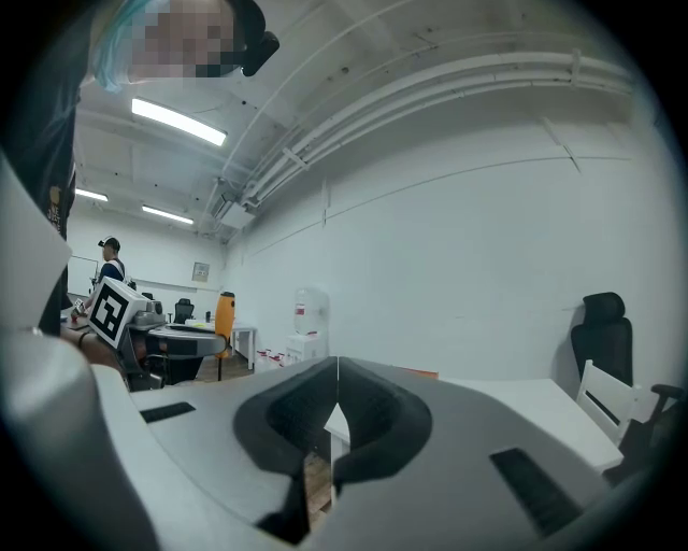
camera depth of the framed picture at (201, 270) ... 3694mm.
